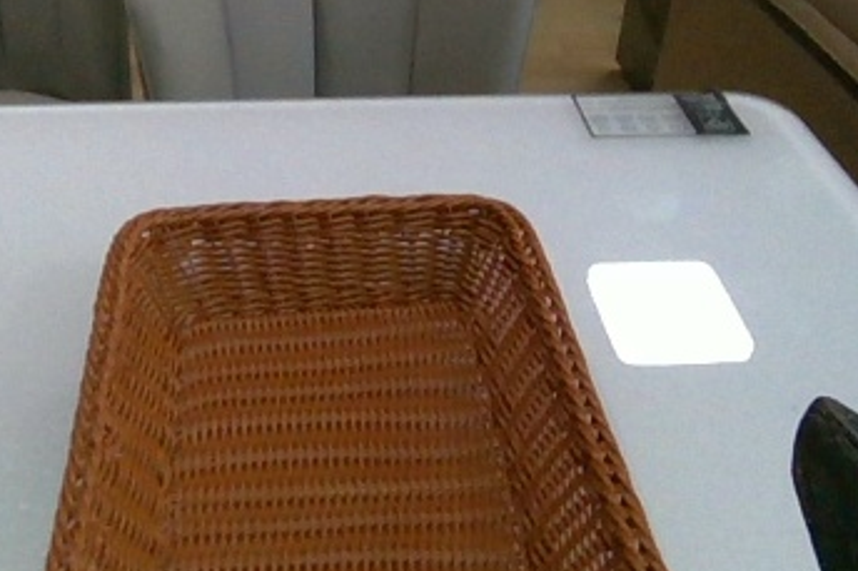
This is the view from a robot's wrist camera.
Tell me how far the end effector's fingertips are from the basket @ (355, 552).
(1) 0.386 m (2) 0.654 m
1
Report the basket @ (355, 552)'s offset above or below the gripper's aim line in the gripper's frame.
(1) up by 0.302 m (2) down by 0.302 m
2
